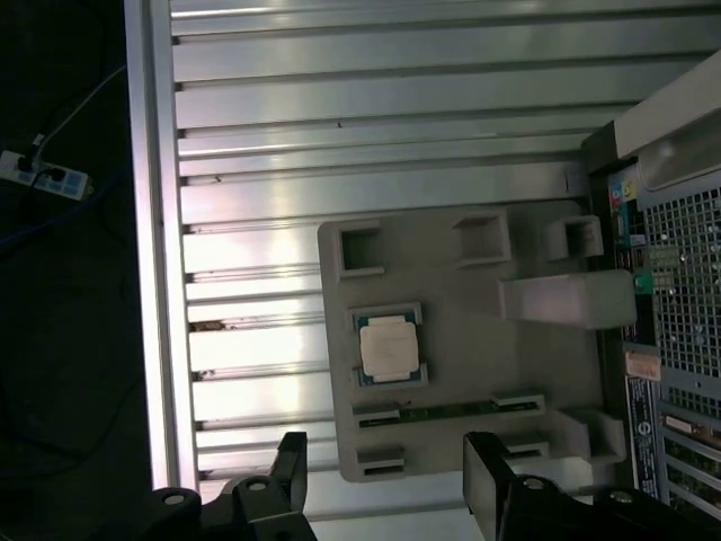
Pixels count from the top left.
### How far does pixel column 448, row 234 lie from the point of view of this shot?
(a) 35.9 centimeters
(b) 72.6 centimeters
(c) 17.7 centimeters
a

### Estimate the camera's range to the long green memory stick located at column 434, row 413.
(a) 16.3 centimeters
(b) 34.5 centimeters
b

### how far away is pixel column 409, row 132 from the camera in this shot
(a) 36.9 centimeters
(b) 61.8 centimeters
a

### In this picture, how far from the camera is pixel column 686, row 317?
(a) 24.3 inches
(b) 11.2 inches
b

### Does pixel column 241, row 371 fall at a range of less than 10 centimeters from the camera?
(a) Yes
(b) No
b

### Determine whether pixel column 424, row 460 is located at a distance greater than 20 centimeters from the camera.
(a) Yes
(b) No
a

